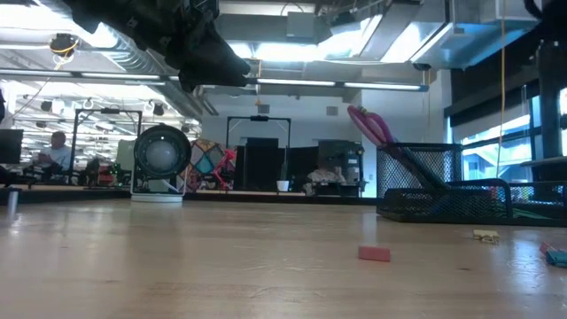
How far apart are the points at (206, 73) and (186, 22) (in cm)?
7.9
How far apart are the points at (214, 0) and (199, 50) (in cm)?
9.7
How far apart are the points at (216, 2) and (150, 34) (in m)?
0.103
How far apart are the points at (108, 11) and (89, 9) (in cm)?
2.7
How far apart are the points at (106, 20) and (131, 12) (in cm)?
4.0
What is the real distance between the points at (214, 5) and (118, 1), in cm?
11.6
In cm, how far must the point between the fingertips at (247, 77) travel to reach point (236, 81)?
2.0
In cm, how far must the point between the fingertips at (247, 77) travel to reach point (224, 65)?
3.9
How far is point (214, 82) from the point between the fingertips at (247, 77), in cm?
4.8
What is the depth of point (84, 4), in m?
0.342
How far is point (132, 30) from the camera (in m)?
0.341
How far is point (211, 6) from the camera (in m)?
0.387
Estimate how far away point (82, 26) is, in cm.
35.3
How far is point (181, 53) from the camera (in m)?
0.363
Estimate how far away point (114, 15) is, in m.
0.341
